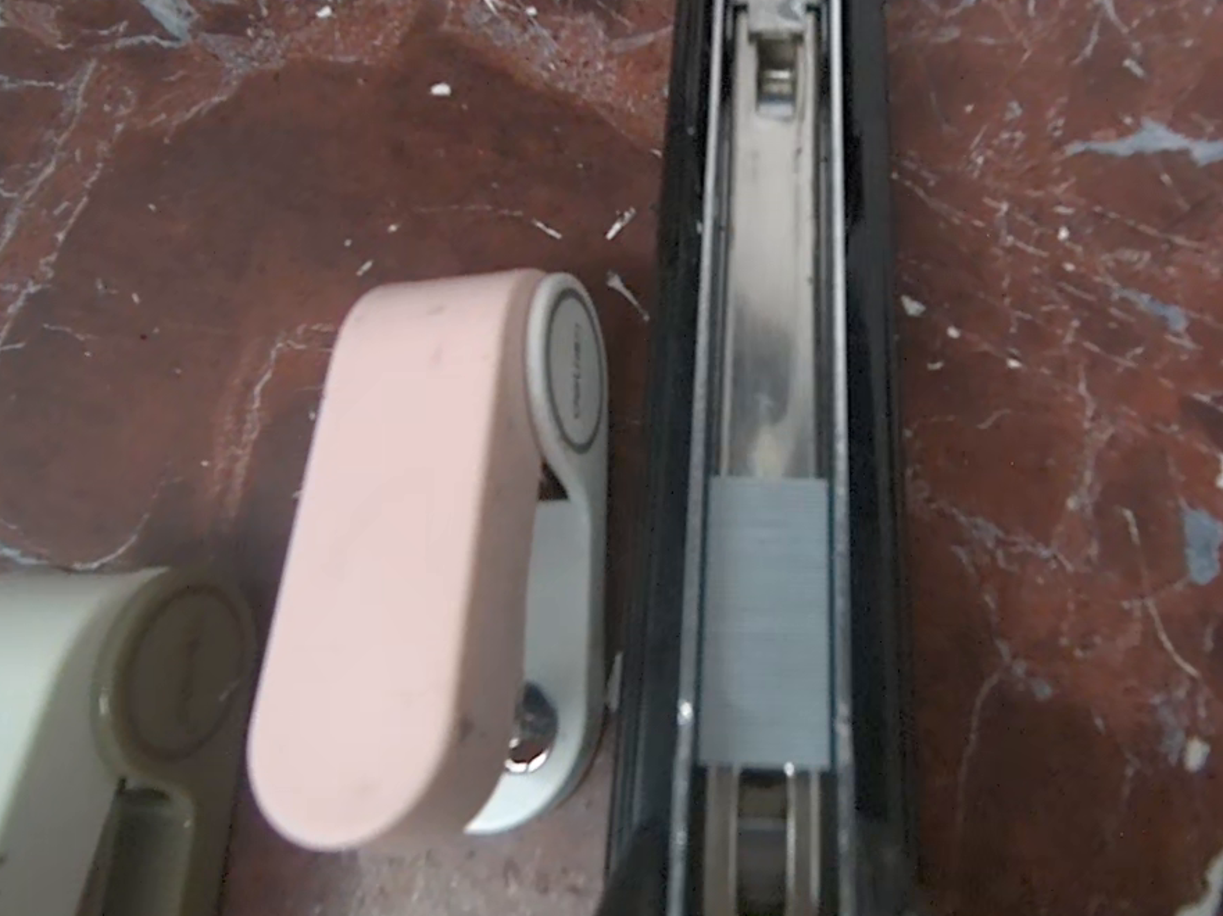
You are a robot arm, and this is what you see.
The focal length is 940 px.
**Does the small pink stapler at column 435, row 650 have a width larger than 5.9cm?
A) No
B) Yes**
A

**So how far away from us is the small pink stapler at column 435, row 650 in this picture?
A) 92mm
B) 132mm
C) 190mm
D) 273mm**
A

